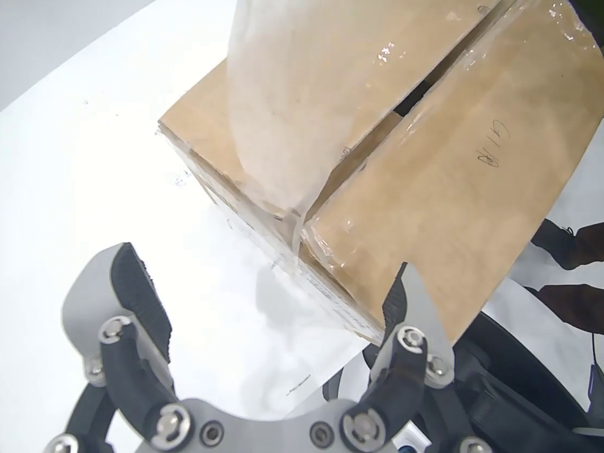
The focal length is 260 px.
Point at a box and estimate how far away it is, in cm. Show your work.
Location: (454, 193)
Edges: (416, 105), (541, 220)
Size in the image = √((541 − 416)² + (220 − 105)²) = 170 px
Physical size ≈ 11.6 cm
Depth = focal length × physical size ÷ size in the image = 260 × 11.6 ÷ 170 = 17.7 cm
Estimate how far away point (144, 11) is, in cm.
38.1
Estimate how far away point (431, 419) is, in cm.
7.4
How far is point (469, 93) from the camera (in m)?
0.17
